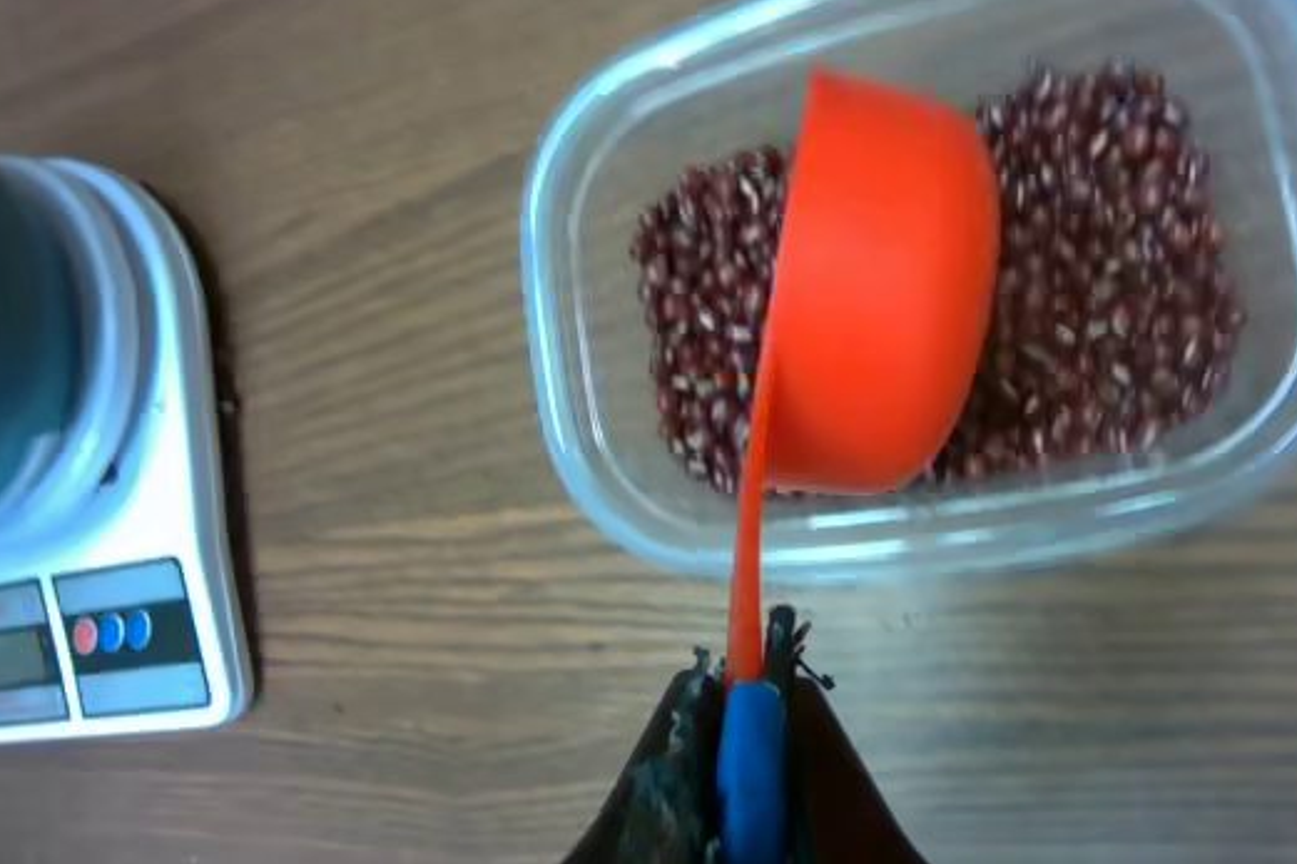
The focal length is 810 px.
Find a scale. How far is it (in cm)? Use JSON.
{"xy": [130, 474], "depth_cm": 28.9}
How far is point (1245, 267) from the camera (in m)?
0.16
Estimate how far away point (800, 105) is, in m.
0.19
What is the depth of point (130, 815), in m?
0.32
